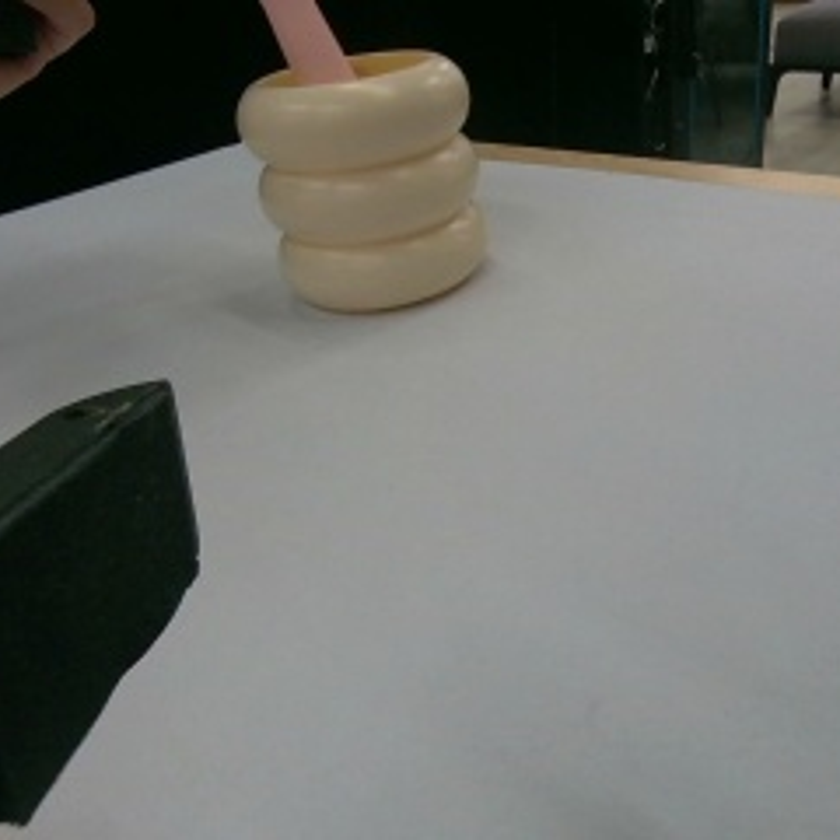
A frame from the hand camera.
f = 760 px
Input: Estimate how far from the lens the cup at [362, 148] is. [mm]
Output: Looks like 313 millimetres.
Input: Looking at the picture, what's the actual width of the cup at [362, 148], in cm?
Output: Roughly 9.5 centimetres.
